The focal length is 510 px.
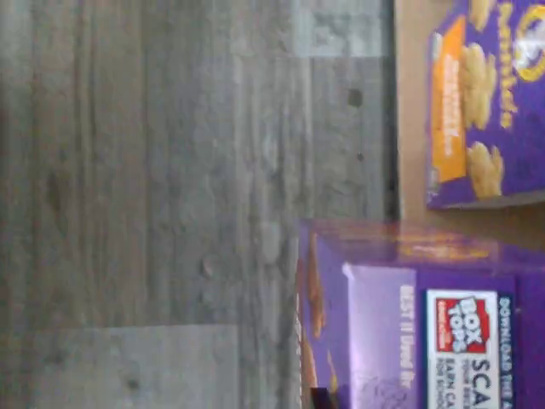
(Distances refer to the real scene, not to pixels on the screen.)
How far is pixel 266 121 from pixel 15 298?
28.0 centimetres

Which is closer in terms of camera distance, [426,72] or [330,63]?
[426,72]

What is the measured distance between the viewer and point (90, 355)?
1.541 feet

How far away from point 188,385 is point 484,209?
302 mm

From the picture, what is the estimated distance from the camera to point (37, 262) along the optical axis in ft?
1.543

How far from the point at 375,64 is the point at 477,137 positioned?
205mm

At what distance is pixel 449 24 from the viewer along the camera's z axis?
364 millimetres

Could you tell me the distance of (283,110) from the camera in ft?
1.588

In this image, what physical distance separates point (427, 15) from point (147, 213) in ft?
0.970

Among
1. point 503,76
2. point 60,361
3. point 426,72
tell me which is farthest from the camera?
point 60,361

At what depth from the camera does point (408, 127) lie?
1.373 ft

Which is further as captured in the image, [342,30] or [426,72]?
[342,30]

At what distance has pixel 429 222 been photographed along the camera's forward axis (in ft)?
1.365

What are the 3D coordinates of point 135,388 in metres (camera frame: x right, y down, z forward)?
(-0.131, 0.159, 0.470)

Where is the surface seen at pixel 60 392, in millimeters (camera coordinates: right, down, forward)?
(-198, 161, 468)

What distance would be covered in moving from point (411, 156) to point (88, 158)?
289 mm

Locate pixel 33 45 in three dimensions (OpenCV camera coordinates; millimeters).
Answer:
(-227, -155, 477)

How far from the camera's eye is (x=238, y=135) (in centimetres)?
48.2

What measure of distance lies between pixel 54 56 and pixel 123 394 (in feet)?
1.034

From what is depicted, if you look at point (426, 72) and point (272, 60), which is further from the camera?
point (272, 60)

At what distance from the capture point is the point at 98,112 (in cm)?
47.7

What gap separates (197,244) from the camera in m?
0.477

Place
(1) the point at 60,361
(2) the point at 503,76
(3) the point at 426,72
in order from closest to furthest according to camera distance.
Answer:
(2) the point at 503,76
(3) the point at 426,72
(1) the point at 60,361
